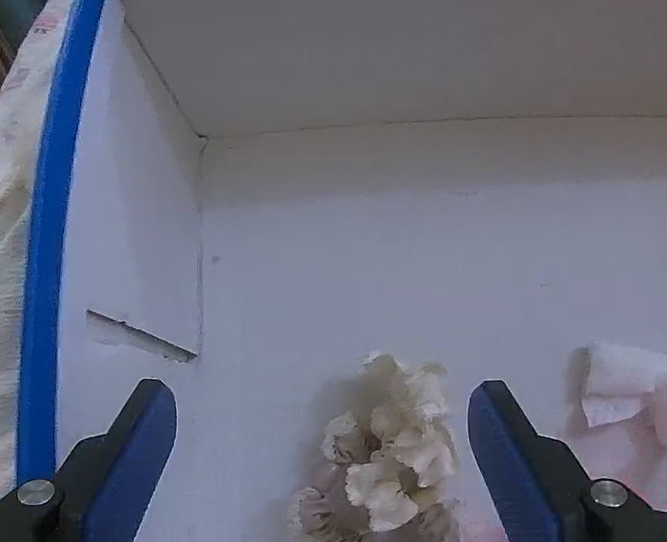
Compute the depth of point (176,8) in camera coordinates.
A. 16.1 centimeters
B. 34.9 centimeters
A.
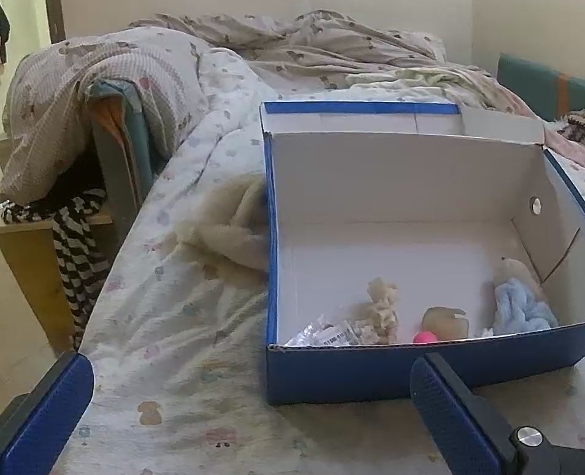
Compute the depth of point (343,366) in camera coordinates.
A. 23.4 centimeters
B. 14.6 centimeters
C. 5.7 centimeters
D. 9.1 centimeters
A.
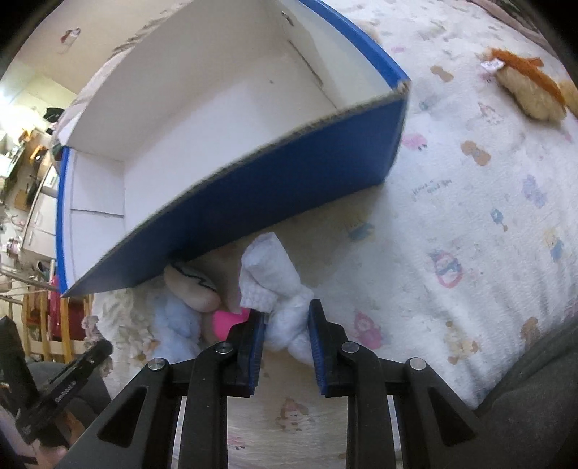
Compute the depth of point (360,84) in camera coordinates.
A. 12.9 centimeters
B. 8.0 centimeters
B.
